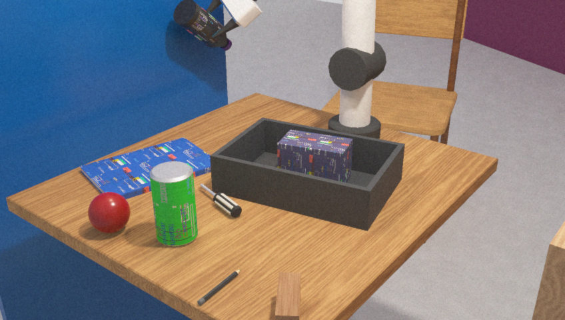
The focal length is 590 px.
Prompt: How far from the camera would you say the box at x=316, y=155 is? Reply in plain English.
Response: About 107.7 centimetres from the camera.

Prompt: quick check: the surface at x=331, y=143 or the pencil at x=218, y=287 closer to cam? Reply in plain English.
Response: The pencil at x=218, y=287 is nearer.

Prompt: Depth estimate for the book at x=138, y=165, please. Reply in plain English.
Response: The depth is 117.2 centimetres.

